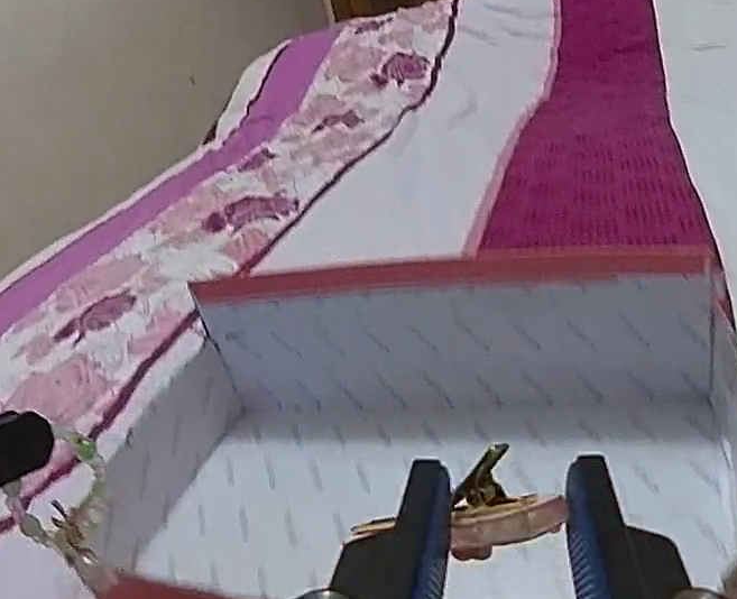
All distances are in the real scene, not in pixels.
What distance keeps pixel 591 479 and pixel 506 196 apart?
497mm

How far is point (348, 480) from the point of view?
318 mm

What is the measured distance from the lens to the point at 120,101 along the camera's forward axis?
2117mm

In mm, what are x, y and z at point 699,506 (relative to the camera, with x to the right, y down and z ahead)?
(128, 83, 240)

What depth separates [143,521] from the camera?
313 millimetres

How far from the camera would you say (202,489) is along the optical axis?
1.122ft

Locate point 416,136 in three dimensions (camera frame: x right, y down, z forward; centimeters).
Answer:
(5.7, -20.3, 84.3)

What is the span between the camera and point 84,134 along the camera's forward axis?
78.27 inches

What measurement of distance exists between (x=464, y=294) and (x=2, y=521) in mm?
306

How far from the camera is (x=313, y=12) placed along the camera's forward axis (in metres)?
3.149

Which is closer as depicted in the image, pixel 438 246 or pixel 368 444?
pixel 368 444

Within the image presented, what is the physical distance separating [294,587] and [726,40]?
1022 mm

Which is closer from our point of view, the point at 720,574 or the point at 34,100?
the point at 720,574

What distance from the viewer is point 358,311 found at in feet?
1.110

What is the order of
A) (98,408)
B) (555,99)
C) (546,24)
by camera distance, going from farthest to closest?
(546,24) > (555,99) > (98,408)

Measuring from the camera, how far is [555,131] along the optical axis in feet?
2.385

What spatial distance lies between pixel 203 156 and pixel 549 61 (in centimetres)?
59.1

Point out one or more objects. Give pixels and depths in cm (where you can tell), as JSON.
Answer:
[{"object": "box", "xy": [457, 358], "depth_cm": 33.4}, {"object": "beads", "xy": [58, 515]}]
